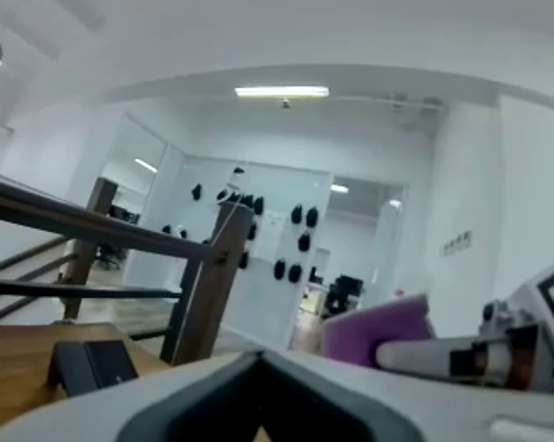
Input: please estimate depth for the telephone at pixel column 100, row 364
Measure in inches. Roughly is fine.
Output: About 15 in.
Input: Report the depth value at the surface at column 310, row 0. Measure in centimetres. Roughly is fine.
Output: Estimated at 177 cm.
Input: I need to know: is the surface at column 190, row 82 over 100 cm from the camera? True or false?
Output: True
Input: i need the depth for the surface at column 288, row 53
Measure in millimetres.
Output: The depth is 1685 mm.
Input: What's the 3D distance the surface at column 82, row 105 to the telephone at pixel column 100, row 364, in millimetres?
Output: The distance is about 3944 mm.
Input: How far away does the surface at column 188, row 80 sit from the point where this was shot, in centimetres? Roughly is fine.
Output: It's 206 cm away.
